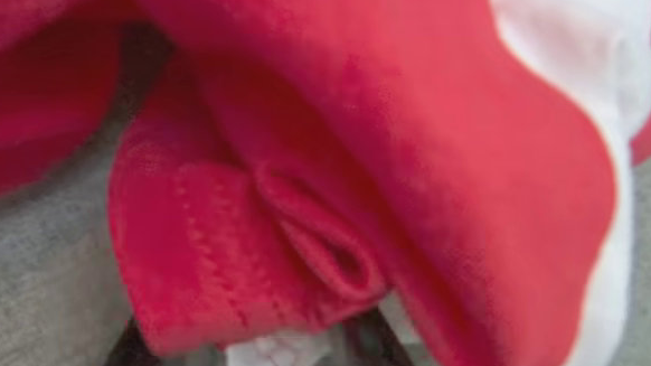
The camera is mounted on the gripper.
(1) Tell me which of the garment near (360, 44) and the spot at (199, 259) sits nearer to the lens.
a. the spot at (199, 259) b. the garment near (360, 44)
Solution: b.
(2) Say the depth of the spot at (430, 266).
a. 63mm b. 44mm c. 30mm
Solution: a.
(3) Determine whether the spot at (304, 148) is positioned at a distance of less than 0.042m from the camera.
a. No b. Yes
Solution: a.
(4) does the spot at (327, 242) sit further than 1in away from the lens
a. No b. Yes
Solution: b.
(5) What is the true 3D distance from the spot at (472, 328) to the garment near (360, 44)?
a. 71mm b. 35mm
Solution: b.
